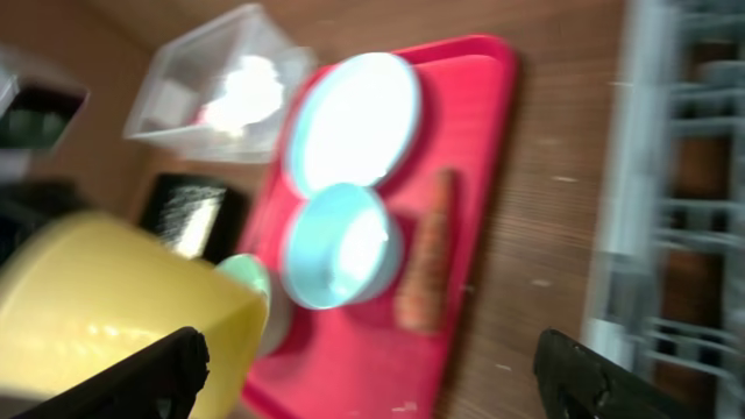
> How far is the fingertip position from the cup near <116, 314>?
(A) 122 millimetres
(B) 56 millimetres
A
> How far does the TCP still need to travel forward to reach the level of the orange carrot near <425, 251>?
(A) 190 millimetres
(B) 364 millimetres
A
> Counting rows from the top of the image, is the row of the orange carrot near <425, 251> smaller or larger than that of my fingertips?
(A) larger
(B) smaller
B
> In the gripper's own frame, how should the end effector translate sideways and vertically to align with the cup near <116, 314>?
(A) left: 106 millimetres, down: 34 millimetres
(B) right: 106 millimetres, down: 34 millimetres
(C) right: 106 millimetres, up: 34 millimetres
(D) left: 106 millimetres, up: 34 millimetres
A
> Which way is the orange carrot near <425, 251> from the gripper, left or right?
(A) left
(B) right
B
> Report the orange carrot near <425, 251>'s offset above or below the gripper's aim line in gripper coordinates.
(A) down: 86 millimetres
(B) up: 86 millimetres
A
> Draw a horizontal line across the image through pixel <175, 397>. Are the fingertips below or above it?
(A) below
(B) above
B
